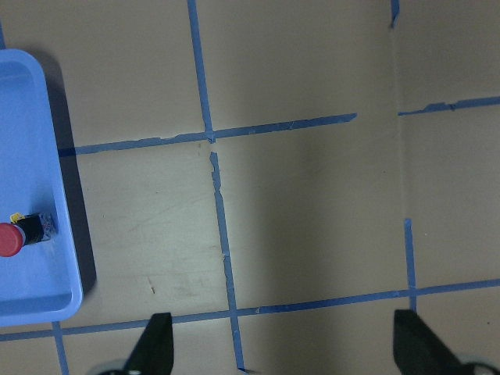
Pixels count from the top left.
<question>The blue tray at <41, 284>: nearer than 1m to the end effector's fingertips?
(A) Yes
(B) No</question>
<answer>(A)</answer>
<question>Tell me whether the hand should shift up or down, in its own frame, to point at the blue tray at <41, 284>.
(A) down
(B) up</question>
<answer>(A)</answer>
